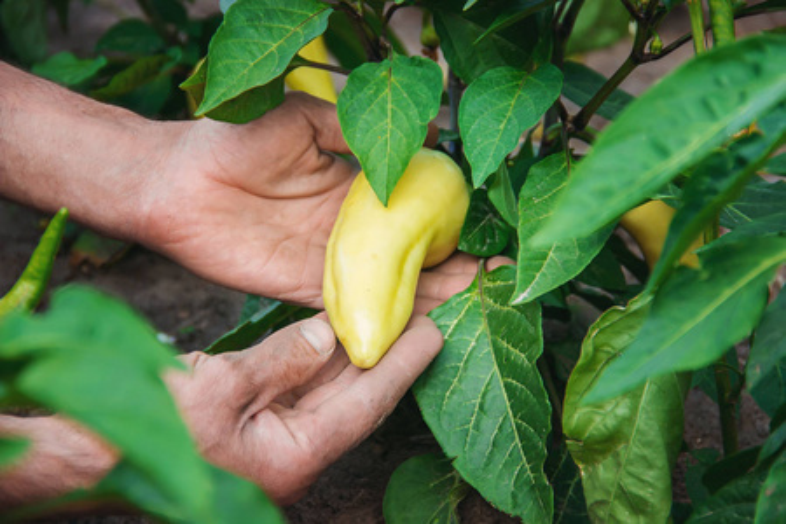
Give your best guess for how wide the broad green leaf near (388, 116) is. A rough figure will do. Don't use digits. four centimetres
